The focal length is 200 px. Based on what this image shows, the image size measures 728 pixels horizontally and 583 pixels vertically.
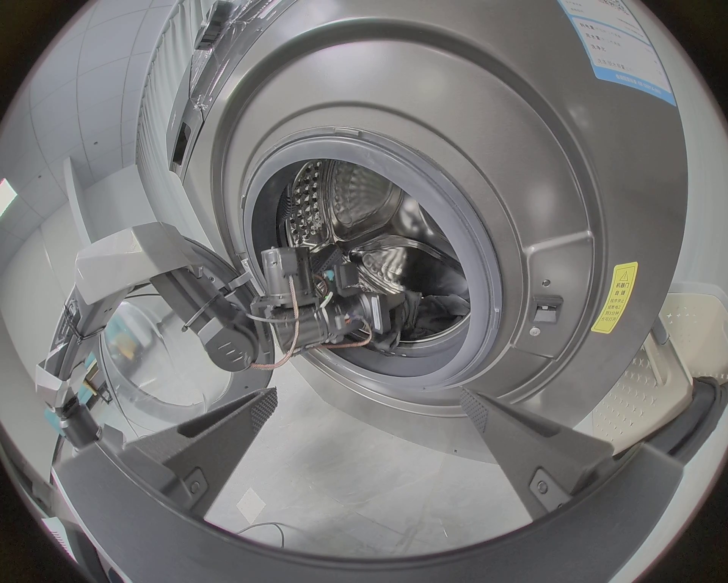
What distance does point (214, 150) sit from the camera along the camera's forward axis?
0.557ft

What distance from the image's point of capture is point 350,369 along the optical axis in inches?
12.59

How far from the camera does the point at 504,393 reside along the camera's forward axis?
0.17m

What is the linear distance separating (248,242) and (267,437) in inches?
26.64

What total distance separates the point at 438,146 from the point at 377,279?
0.49 metres

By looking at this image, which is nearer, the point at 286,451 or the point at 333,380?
the point at 333,380

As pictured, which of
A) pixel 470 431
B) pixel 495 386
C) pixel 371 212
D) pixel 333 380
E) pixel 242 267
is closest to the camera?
pixel 495 386

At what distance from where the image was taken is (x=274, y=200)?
8.81 inches

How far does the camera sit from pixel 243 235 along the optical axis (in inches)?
9.63

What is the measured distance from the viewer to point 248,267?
1.001 ft

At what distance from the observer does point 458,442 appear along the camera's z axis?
11.70 inches

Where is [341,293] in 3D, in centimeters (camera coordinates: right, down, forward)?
(-2.9, 0.4, 24.7)

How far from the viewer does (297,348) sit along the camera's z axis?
0.22 meters

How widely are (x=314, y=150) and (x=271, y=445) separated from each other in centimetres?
78.7

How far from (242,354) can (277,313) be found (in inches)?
2.54

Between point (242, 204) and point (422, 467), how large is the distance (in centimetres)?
63.1

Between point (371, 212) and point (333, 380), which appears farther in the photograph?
point (371, 212)

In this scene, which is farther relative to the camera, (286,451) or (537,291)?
(286,451)

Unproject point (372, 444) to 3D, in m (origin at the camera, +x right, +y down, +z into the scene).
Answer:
(0.021, 0.426, 0.458)

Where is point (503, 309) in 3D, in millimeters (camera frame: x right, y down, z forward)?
(103, 14, 128)

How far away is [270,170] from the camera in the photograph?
154 millimetres

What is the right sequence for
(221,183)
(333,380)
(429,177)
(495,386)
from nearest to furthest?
(429,177), (495,386), (221,183), (333,380)

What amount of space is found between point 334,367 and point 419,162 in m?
0.36
